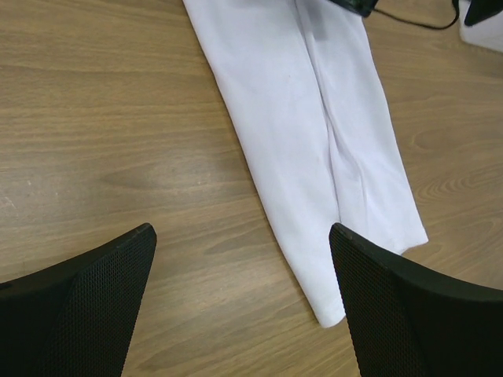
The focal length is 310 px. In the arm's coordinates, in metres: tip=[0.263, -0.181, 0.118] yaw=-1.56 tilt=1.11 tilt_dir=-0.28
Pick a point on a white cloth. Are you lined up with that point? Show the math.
White cloth: pixel (291, 60)
Where the gripper would land if it went straight down: (179, 234)
Offset right in the image ~ 0.107 m
Offset up in the image ~ 0.175 m
Image right, in the arm's axes = (cos(yaw), sin(yaw)) = (cos(-1.56), sin(-1.56)) = (0.011, -1.000)
Image up, in the arm's axes = (-sin(yaw), cos(yaw)) = (1.000, 0.011)
Move = offset right * image right + offset up * image up = 0.107 * (0.011, -1.000) + 0.175 * (1.000, 0.011) = (0.176, -0.105) m
New position = tip + move = (0.263, -0.181) + (0.176, -0.105) = (0.439, -0.286) m
Length of the move = sqrt(0.176**2 + (-0.105)**2) = 0.205 m
Lined up (within 0.02 m)? 0.205 >= 0.02, so no
